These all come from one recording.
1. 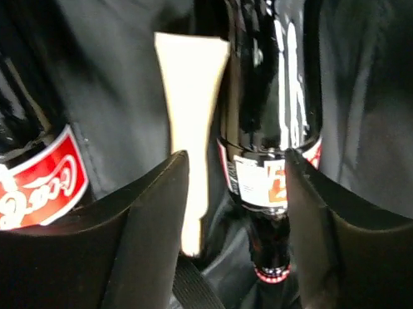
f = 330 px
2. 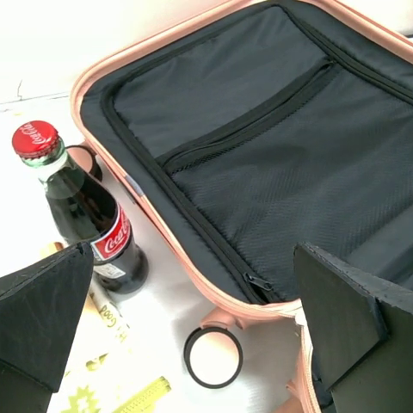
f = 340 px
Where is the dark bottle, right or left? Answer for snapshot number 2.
left
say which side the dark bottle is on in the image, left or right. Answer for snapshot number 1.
right
